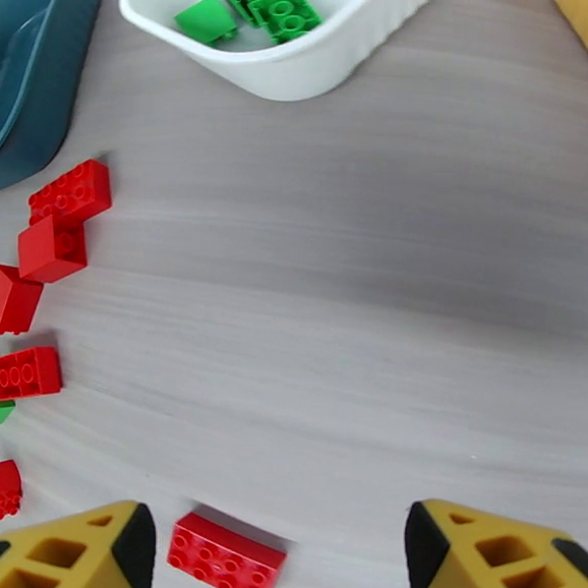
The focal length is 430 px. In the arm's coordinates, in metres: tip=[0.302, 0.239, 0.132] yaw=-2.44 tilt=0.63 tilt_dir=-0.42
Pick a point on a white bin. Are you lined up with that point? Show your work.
White bin: at (305, 67)
Spot straight below the gripper: (366, 432)
Gap right in the image ≈ -0.016 m
Gap up in the image ≈ 0.172 m
Image right, in the arm's axes = (cos(yaw), sin(yaw)) = (cos(-2.44), sin(-2.44)) = (-0.764, -0.645)
Image up, in the arm's axes = (-sin(yaw), cos(yaw)) = (0.645, -0.764)
Move = gap right × image right + gap up × image up = -0.016 × (-0.764, -0.645) + 0.172 × (0.645, -0.764) = (0.123, -0.121) m
New position = tip + move = (0.302, 0.239) + (0.123, -0.121) = (0.425, 0.118) m
Distance to move = √(0.123² + (-0.121)²) = 0.173 m
Lined up (within 0.02 m)? 0.173 ≥ 0.02, so no
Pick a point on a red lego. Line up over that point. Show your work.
Red lego: at (212, 552)
Spot straight below the gripper: (366, 432)
Gap right in the image ≈ -0.077 m
Gap up in the image ≈ -0.070 m
Image right, in the arm's axes = (cos(yaw), sin(yaw)) = (cos(-2.44), sin(-2.44)) = (-0.764, -0.645)
Image up, in the arm's axes = (-sin(yaw), cos(yaw)) = (0.645, -0.764)
Move = gap right × image right + gap up × image up = -0.077 × (-0.764, -0.645) + (-0.070) × (0.645, -0.764) = (0.014, 0.103) m
New position = tip + move = (0.302, 0.239) + (0.014, 0.103) = (0.316, 0.342) m
Distance to move = √(0.014² + 0.103²) = 0.104 m
Lined up before the move (within 0.02 m)? 0.104 ≥ 0.02, so no
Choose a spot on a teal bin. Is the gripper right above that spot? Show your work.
Teal bin: at (31, 95)
Spot straight below the gripper: (366, 432)
Gap right in the image ≈ -0.199 m
Gap up in the image ≈ 0.206 m
Image right, in the arm's axes = (cos(yaw), sin(yaw)) = (cos(-2.44), sin(-2.44)) = (-0.764, -0.645)
Image up, in the arm's axes = (-sin(yaw), cos(yaw)) = (0.645, -0.764)
Move = gap right × image right + gap up × image up = -0.199 × (-0.764, -0.645) + 0.206 × (0.645, -0.764) = (0.285, -0.029) m
New position = tip + move = (0.302, 0.239) + (0.285, -0.029) = (0.587, 0.210) m
Distance to move = √(0.285² + (-0.029)²) = 0.286 m
Lined up (within 0.02 m)? 0.286 ≥ 0.02, so no
